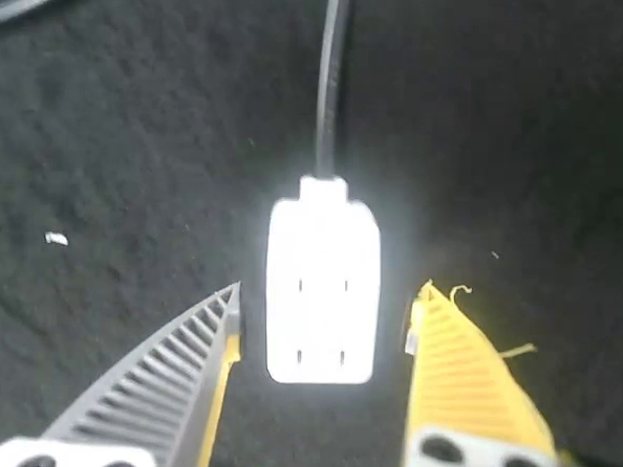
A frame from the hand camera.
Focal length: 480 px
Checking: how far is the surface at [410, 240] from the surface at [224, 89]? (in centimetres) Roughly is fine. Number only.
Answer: 6
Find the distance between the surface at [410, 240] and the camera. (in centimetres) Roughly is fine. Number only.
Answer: 13
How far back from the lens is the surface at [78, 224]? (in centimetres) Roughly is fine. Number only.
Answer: 12
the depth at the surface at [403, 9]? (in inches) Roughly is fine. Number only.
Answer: 4
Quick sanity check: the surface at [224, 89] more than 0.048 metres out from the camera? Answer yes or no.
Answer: yes
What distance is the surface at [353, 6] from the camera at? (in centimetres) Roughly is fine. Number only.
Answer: 11
